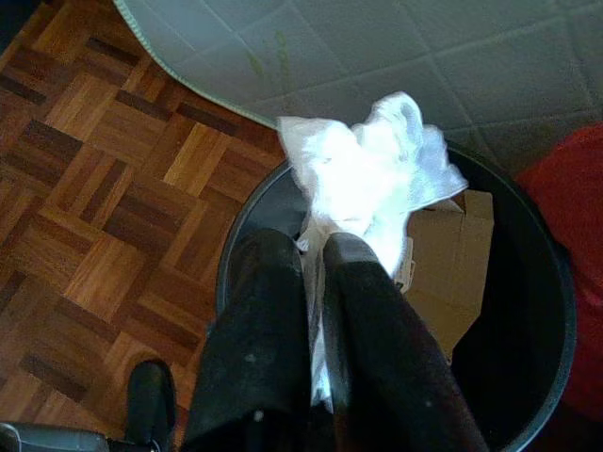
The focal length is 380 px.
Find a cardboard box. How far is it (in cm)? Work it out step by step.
Position in the image: (450, 231)
Endpoints: (414, 268), (485, 278)
Size in the image = √((485 − 414)² + (278 − 268)²) = 72 px
Actual size ≈ 7.4 cm
Depth = focal length × actual size ÷ size in the image = 380 × 7.4 ÷ 72 = 39.1 cm
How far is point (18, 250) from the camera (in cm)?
65.2
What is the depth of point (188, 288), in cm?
61.9
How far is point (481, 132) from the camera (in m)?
0.402
